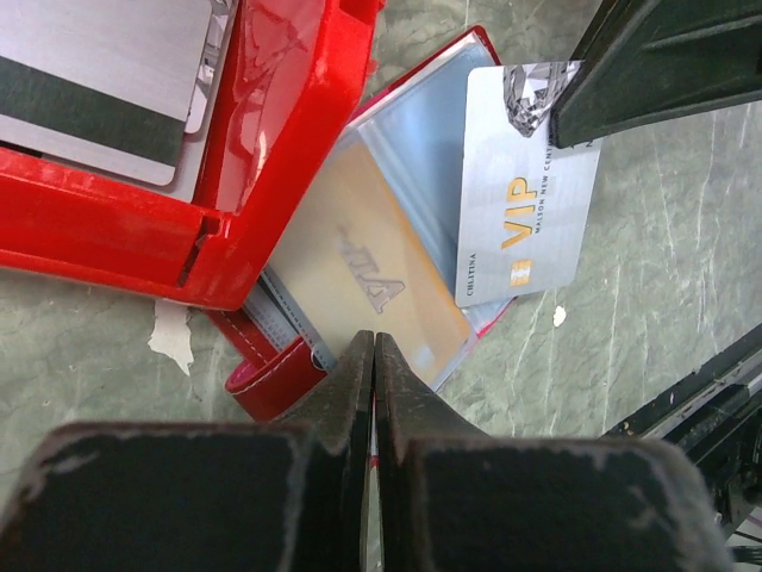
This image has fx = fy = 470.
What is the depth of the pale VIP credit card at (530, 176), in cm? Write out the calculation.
Real size ~ 8.5 cm
Endpoints: (523, 294), (537, 64)
Size in the image = sqrt((537 - 523)**2 + (294 - 64)**2) = 230 px
Depth = focal length * real size / size in the image = 470 * 8.5 / 230 = 17.4 cm
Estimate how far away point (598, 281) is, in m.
0.25
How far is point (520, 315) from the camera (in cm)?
21.6
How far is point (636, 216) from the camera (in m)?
0.27
